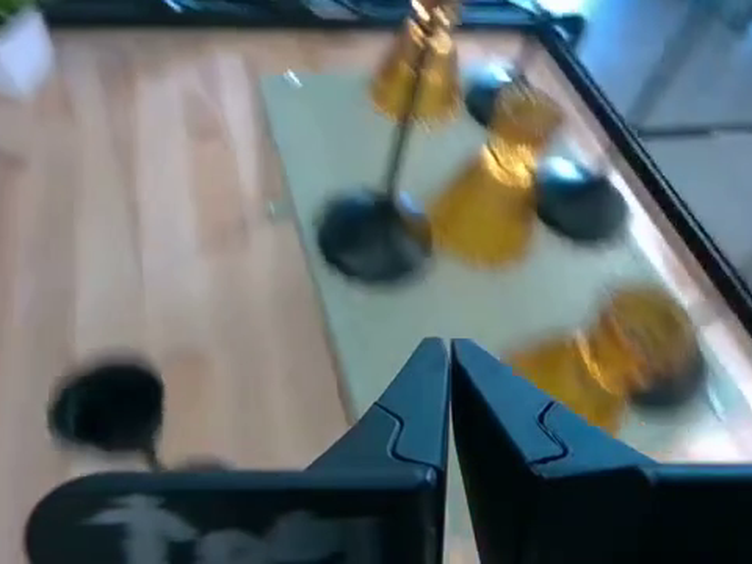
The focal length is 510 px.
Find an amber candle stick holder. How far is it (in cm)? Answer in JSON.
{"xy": [483, 206], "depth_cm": 29.0}
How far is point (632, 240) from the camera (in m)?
0.342
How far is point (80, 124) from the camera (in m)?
0.483
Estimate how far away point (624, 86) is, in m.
2.335
